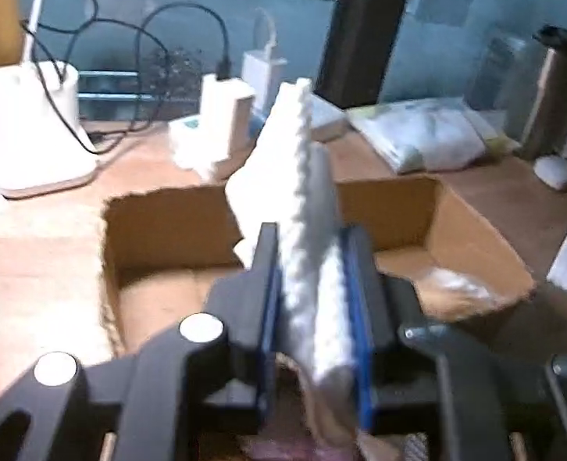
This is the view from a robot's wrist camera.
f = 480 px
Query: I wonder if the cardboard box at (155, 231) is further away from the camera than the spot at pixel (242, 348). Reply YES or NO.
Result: YES
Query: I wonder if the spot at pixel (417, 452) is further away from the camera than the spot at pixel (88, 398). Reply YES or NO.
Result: YES
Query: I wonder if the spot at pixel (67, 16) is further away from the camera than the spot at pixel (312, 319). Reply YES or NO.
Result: YES
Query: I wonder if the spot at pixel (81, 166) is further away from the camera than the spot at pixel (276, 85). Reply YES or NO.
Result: NO
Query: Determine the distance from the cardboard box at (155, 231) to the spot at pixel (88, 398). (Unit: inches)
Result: about 9.5 inches
